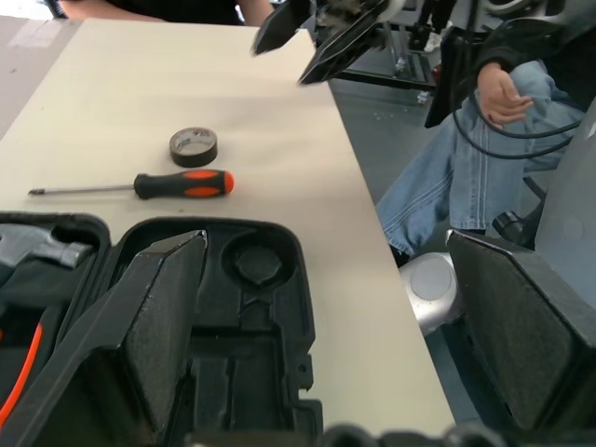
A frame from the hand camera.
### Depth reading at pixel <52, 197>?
Around 339 mm

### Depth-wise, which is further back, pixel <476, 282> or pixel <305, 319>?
Pixel <305, 319>

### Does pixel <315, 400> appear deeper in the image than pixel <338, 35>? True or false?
False

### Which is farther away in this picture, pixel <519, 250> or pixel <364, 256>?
Pixel <364, 256>

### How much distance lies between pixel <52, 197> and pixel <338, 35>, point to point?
Around 291 mm

